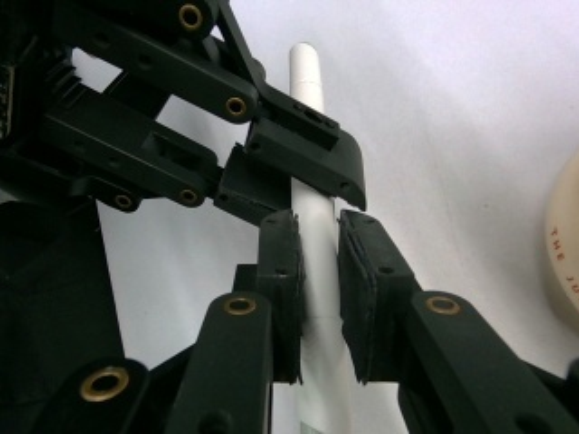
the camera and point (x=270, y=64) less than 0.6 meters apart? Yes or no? yes
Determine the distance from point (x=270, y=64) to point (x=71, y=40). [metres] 0.150 meters
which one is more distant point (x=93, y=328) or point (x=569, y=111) point (x=93, y=328)
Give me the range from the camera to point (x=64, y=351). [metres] 0.243 meters
